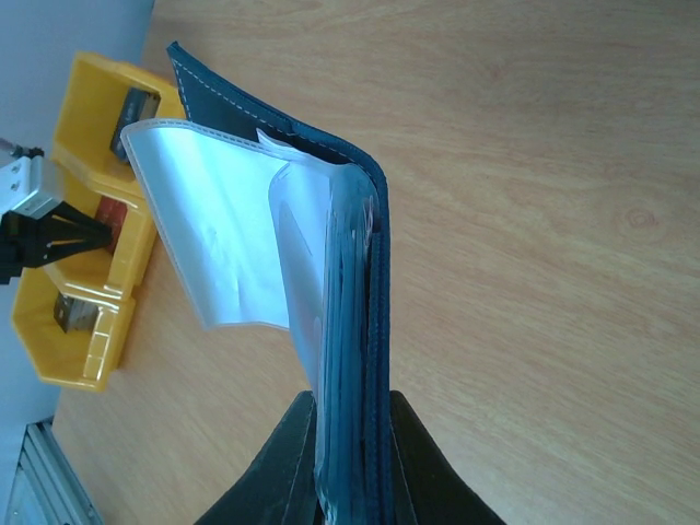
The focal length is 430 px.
<question>How far is point 576,451 from me, looking through this camera, in centimetres?</question>
<answer>23.1 centimeters.</answer>
<question>Please report the distance between the lens and point 667,60. (in centimetres)</question>
<answer>22.0 centimeters.</answer>
<question>Point 609,105 closer than 10 centimeters to the lens?</question>
<answer>No.</answer>
<question>What's the z-distance of point 655,232 from the camera, in centimetres?</question>
<answer>21.7 centimeters.</answer>
<question>Estimate depth: point 672,202. (in centimetres)</question>
<answer>21.4 centimeters.</answer>
<question>which of point 383,416 and point 112,148 does the camera see from farther away</question>
<answer>Point 112,148.</answer>
